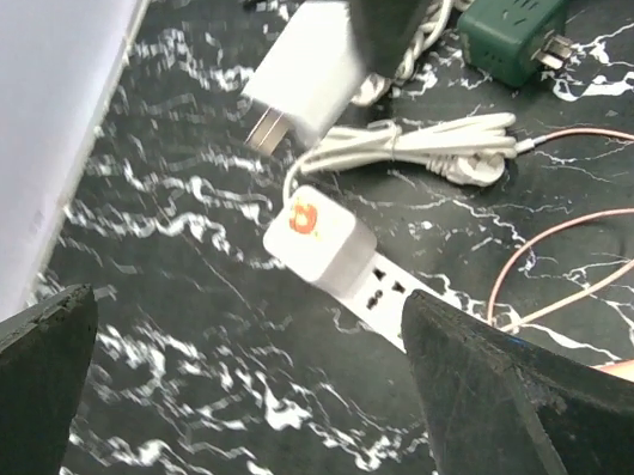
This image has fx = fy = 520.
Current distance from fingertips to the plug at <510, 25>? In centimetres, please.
The straight-line distance between the gripper tips and the plug at <510, 25> is 34.3cm.
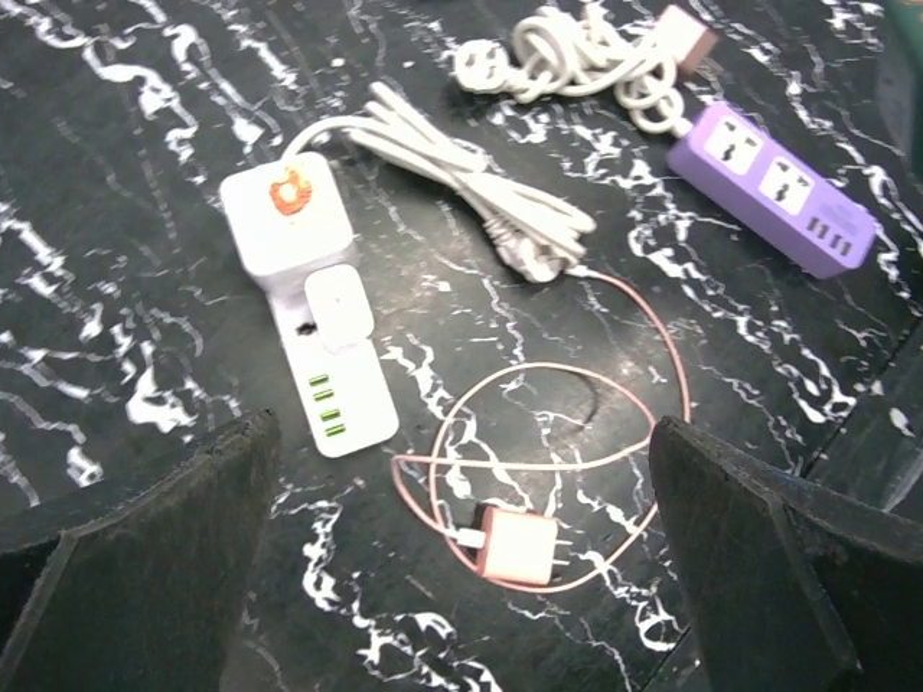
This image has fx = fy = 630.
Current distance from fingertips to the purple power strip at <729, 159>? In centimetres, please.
The straight-line distance between the gripper tips and the purple power strip at <729, 159> is 38.2cm.
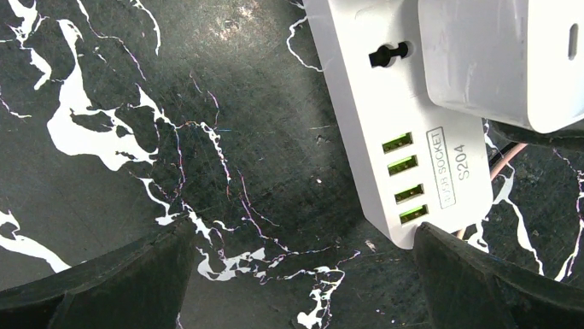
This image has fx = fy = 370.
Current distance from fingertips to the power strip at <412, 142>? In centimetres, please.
The straight-line distance between the gripper tips and the power strip at <412, 142> is 5.4cm.
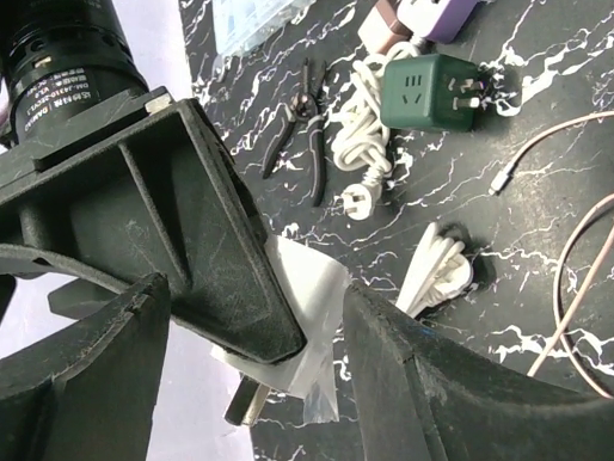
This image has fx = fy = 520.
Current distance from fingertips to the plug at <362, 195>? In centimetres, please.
The straight-line distance between the gripper tips and the plug at <362, 195> is 36.3cm.
